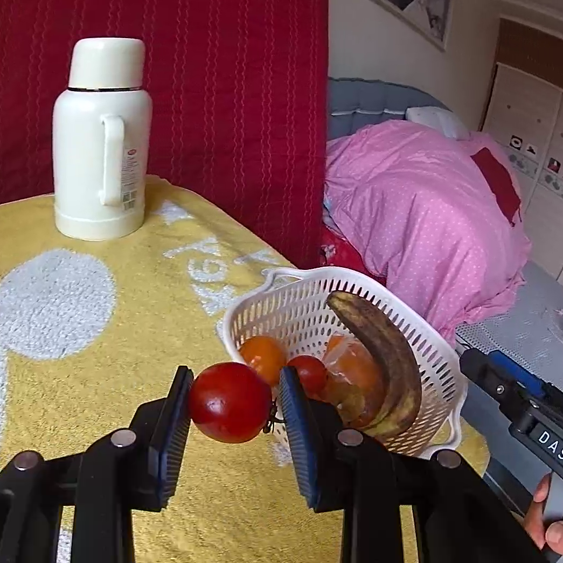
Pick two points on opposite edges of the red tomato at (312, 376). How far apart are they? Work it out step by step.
True size ≈ 2.8 cm
Opposite edges: (299, 355), (321, 390)
Size in pixels = √((321 - 299)² + (390 - 355)²) = 41 px
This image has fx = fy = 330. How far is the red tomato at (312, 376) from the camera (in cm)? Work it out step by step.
Distance = focal length · true size / size in pixels = 330 · 2.8 / 41 = 22.5 cm
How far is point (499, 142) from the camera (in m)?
2.44
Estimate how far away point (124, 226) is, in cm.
39.5
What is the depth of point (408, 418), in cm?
19.3
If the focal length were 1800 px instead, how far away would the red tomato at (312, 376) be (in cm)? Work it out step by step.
Distance = focal length · true size / size in pixels = 1800 · 2.8 / 41 = 122.9 cm
